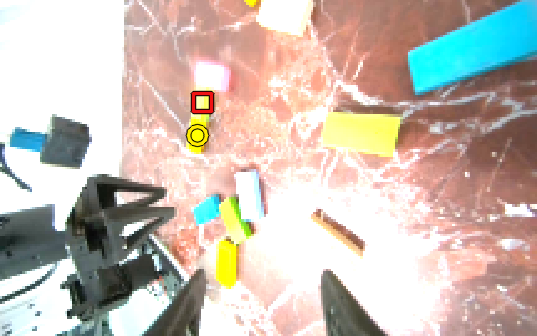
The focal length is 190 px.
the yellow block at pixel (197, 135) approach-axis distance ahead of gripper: 23.4 cm
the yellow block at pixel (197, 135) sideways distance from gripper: Left by 10.8 cm
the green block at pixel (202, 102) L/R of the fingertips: Left
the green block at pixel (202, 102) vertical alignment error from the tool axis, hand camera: Up by 4.2 cm
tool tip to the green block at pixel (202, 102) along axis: 24.2 cm
